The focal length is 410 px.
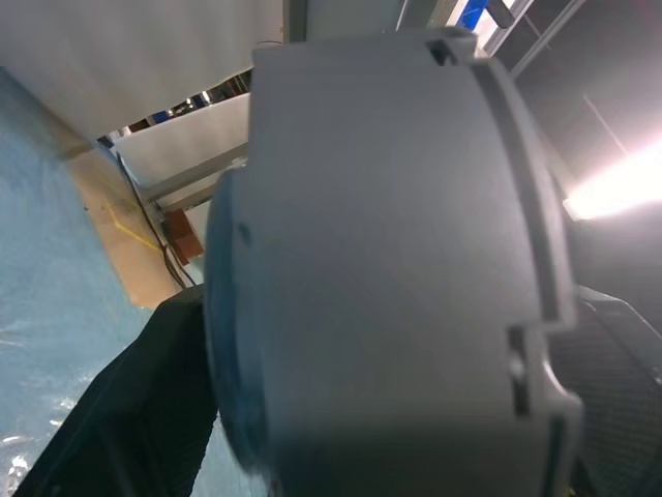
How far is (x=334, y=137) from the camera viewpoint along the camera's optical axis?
0.200ft

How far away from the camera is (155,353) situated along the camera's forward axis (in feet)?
0.216

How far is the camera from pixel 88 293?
1.378ft

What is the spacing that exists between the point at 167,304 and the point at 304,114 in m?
0.043

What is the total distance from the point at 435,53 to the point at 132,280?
24.11 inches

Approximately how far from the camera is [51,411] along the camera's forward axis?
0.867ft

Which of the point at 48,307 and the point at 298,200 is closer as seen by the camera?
the point at 298,200

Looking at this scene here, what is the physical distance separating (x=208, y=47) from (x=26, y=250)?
55.3cm

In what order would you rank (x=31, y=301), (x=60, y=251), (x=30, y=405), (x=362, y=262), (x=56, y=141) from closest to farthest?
(x=362, y=262), (x=30, y=405), (x=31, y=301), (x=60, y=251), (x=56, y=141)

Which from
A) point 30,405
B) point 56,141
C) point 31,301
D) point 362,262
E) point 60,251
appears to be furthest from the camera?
point 56,141

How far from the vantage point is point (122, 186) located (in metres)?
0.885

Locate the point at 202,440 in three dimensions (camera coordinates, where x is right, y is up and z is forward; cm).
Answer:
(-2.4, -3.4, 7.2)

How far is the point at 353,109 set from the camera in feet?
0.205

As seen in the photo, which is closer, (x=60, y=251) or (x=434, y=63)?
(x=434, y=63)

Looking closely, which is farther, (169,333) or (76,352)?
(76,352)

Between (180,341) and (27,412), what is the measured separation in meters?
0.253

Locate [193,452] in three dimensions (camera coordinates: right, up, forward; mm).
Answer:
(-24, -35, 69)

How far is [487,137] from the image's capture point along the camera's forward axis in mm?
60

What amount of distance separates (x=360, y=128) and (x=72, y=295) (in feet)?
1.358

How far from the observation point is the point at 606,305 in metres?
0.068

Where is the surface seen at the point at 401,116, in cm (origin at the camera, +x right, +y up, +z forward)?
(1.0, 2.0, 6.1)

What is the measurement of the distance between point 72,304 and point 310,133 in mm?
400

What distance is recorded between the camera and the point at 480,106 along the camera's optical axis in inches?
2.42
